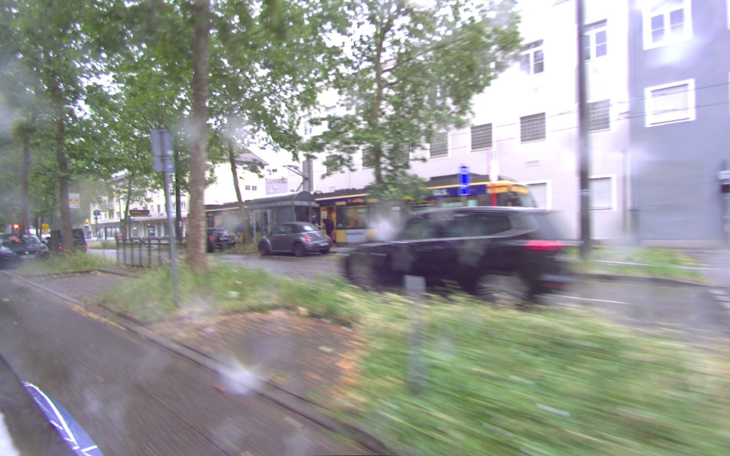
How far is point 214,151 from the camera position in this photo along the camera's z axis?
2307 centimetres

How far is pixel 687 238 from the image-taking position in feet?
56.0

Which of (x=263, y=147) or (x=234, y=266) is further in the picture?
(x=263, y=147)

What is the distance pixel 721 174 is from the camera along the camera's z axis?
53.2 ft

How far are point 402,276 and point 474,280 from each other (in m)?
1.36

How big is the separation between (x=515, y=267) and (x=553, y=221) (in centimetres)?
85

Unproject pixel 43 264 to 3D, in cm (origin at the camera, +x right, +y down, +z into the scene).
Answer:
(-1079, 126, 1294)

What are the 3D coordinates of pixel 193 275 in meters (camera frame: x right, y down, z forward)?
(-3.02, 0.87, 6.90)

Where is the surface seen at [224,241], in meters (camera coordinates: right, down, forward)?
(-2.66, 0.29, 7.50)

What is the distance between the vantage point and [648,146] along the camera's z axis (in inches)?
705

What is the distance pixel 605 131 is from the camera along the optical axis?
62.9ft

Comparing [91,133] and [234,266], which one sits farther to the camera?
[91,133]

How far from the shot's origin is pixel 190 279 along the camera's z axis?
6.78 m

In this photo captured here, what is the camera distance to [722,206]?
53.4 feet

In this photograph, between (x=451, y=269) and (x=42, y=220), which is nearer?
(x=451, y=269)

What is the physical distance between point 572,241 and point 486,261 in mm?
1215

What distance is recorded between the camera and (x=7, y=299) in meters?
8.35

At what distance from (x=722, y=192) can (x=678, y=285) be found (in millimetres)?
12222

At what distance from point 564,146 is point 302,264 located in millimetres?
15755

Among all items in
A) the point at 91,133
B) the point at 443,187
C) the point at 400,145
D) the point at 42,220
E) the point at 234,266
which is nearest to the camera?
the point at 234,266

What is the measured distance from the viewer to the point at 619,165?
734 inches

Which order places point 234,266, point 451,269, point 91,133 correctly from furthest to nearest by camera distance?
point 91,133
point 234,266
point 451,269

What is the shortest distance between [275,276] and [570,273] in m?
4.76
